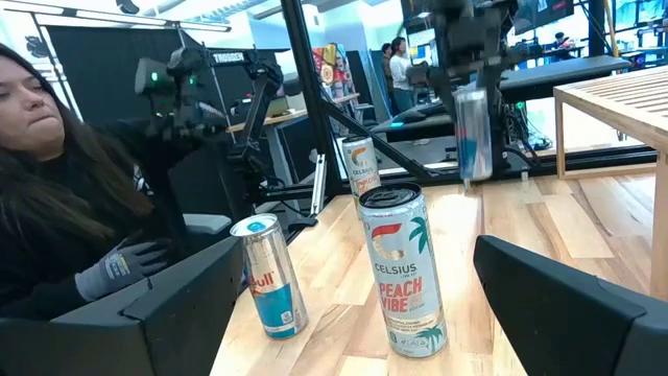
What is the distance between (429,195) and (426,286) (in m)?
0.43

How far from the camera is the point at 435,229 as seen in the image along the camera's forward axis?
0.55 meters

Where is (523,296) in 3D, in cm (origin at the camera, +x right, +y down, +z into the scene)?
(4.8, 2.7, 8.4)

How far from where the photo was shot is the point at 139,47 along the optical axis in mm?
2243

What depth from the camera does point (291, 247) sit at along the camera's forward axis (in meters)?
0.62

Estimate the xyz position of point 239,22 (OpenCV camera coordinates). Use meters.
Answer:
(-1.296, -2.354, 4.767)

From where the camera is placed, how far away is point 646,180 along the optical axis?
21.29 inches

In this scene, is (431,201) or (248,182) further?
(248,182)

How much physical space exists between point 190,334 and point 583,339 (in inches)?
3.20

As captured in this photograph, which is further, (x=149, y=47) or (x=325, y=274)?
(x=149, y=47)

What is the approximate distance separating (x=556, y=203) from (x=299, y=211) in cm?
51.3

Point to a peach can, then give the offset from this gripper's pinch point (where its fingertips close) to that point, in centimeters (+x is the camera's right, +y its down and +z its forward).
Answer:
[402,268], offset (4.9, 4.8, 17.4)

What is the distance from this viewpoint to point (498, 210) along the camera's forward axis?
56.3 cm

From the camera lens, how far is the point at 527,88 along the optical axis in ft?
3.23

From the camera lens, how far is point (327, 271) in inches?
20.05

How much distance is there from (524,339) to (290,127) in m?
2.76

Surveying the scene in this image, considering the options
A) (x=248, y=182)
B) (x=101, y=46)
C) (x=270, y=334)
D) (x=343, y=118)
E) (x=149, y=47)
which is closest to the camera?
(x=270, y=334)

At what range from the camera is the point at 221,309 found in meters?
0.09
